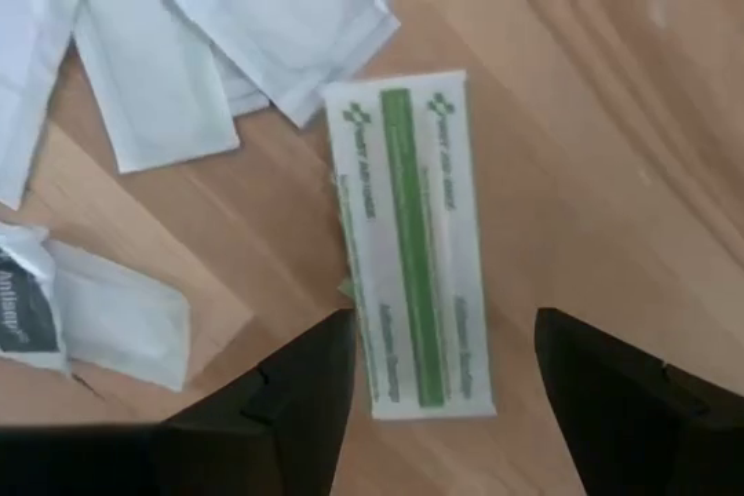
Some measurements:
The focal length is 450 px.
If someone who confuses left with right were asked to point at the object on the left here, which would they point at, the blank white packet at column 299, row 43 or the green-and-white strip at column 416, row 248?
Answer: the green-and-white strip
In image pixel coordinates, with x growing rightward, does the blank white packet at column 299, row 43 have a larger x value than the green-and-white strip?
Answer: no
